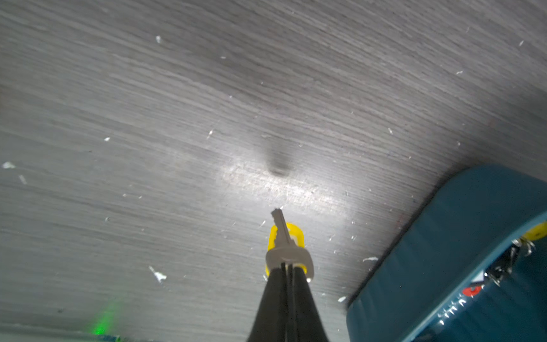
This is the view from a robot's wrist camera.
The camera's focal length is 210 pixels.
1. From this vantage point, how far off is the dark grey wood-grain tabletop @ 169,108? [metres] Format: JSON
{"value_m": 0.14}
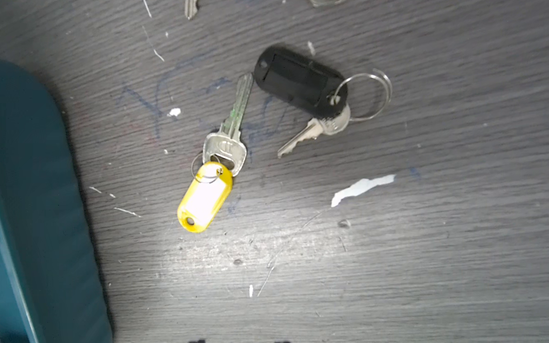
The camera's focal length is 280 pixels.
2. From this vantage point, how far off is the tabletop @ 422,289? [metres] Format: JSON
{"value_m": 0.16}
